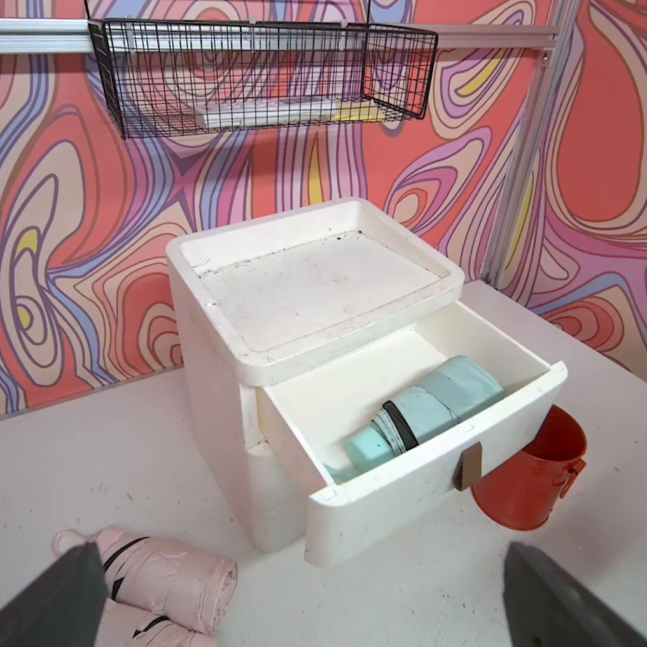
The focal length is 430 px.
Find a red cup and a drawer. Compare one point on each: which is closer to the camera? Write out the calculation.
Red cup: pixel (520, 490), depth: about 47.0 cm
Drawer: pixel (316, 408), depth: about 41.7 cm
Comparison: 41.7 < 47.0
Closer: drawer
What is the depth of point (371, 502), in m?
0.29
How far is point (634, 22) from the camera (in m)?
0.67
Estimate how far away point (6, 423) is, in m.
0.62
